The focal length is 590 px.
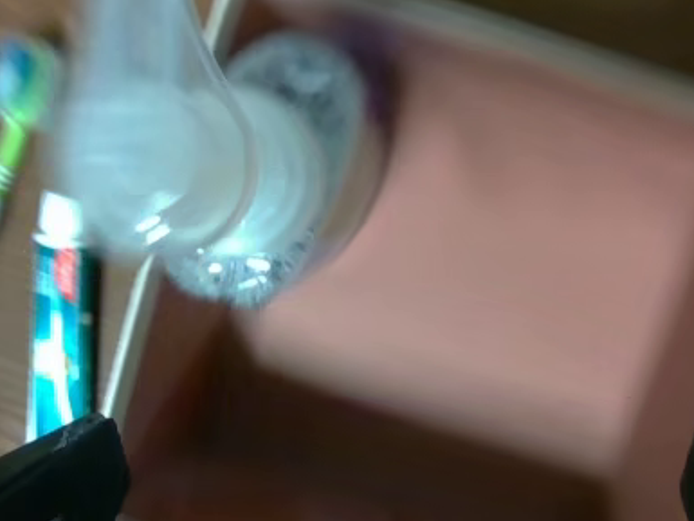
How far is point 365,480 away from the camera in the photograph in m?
0.273

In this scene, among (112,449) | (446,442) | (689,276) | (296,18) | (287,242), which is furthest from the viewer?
(446,442)

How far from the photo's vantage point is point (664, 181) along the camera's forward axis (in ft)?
0.795

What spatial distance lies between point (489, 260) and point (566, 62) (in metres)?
0.107

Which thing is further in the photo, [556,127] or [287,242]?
[556,127]

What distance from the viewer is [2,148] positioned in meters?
0.287

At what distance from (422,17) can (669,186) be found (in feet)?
0.467

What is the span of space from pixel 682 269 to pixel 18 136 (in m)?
0.308

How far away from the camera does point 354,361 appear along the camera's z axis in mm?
271

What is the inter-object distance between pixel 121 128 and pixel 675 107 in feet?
0.494

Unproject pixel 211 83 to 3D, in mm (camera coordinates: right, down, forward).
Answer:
(-26, -34, 115)

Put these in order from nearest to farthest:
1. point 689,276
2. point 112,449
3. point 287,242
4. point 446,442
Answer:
point 112,449
point 287,242
point 689,276
point 446,442

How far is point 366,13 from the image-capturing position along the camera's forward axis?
18.1 cm

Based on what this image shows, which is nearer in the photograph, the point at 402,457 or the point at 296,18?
the point at 296,18

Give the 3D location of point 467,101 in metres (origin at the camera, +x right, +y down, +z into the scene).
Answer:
(0.053, -0.070, 0.253)

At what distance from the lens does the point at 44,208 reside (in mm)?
286

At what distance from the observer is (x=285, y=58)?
0.548 feet

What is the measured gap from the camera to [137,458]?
221mm

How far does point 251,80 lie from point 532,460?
0.205m

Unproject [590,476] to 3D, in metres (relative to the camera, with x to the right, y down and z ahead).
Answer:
(0.111, 0.099, 0.258)

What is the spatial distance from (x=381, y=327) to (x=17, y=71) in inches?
7.98

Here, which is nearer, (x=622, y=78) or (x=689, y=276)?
(x=622, y=78)

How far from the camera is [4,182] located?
0.288 m
